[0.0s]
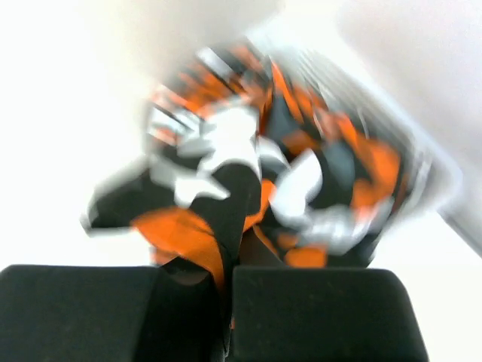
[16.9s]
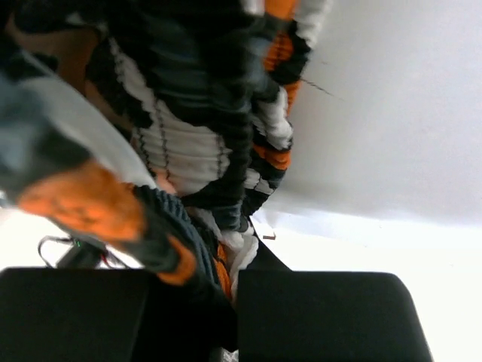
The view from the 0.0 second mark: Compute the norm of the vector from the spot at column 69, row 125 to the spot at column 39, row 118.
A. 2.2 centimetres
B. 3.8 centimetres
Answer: B. 3.8 centimetres
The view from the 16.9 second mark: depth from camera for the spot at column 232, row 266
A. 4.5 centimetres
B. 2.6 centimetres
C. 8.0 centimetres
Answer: C. 8.0 centimetres
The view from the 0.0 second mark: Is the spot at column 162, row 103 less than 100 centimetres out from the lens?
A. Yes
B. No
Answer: A. Yes
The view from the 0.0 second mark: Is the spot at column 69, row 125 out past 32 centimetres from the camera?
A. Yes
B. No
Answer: A. Yes
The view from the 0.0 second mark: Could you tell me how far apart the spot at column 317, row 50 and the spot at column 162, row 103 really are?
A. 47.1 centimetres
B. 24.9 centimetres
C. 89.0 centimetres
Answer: B. 24.9 centimetres
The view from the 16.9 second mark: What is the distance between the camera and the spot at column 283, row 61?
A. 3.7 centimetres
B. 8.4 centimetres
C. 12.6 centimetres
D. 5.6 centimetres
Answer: B. 8.4 centimetres
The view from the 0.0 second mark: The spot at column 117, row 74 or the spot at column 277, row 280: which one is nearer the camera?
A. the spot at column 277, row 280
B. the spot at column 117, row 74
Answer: A. the spot at column 277, row 280
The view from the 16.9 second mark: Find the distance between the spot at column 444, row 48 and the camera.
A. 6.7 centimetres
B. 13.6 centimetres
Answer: A. 6.7 centimetres
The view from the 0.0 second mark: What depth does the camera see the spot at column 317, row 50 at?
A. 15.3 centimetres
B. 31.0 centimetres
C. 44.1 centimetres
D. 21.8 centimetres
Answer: C. 44.1 centimetres
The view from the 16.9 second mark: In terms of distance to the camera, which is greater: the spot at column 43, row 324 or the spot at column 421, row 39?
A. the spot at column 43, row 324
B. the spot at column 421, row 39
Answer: B. the spot at column 421, row 39
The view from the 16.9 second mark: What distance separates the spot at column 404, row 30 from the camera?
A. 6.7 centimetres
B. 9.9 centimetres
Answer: A. 6.7 centimetres
